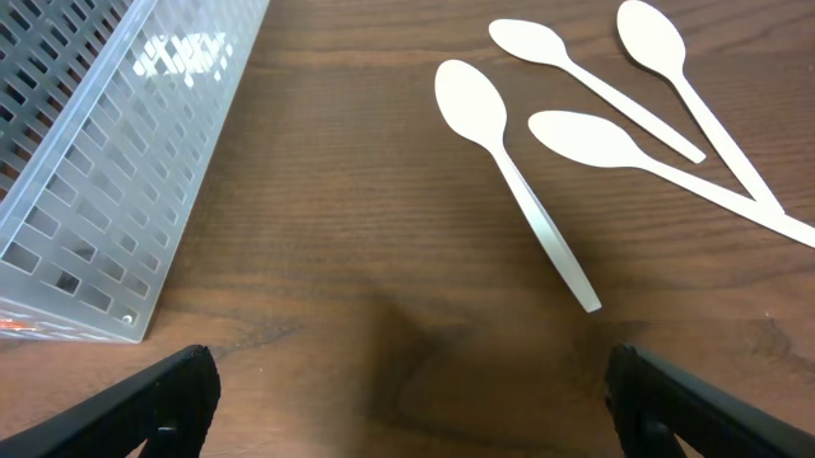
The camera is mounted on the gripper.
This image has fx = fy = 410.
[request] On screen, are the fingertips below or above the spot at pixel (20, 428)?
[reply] above
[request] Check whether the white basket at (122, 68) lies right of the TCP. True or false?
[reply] false
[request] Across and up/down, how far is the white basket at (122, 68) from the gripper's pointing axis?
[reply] 12.2 centimetres left, then 6.0 centimetres up
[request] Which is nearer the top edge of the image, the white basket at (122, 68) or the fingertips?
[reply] the white basket at (122, 68)
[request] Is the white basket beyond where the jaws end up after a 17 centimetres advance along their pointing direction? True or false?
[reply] false
